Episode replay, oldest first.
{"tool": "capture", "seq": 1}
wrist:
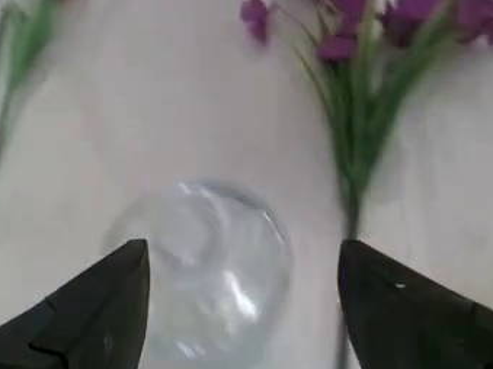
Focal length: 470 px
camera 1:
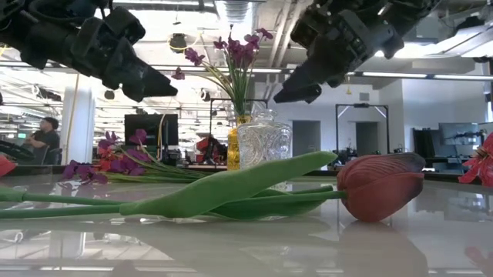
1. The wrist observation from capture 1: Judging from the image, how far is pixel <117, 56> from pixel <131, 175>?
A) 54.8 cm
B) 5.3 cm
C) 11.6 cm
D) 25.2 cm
C)
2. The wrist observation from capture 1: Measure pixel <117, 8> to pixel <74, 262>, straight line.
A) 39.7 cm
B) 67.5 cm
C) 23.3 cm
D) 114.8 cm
C)
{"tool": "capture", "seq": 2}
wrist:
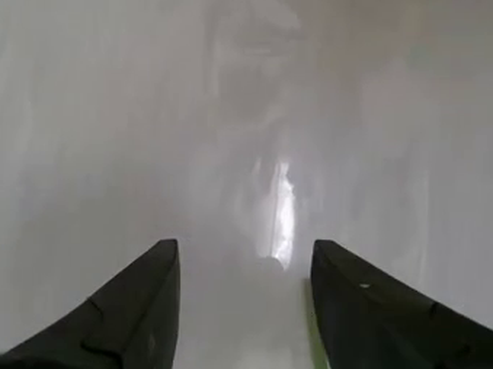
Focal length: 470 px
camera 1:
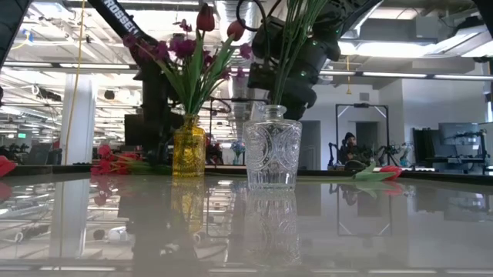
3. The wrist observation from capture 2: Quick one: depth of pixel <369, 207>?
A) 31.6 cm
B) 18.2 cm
B)
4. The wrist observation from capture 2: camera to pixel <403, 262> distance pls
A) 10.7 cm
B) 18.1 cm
B)
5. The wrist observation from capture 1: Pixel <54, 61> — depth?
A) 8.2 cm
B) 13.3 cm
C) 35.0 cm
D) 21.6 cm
C)
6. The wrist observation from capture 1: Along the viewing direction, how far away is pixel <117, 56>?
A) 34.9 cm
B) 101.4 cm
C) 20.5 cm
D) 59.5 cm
A)
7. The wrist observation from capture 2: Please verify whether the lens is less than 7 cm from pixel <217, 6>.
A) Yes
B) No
B)
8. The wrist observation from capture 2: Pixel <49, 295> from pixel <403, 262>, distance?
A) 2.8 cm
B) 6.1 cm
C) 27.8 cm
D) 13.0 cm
D)
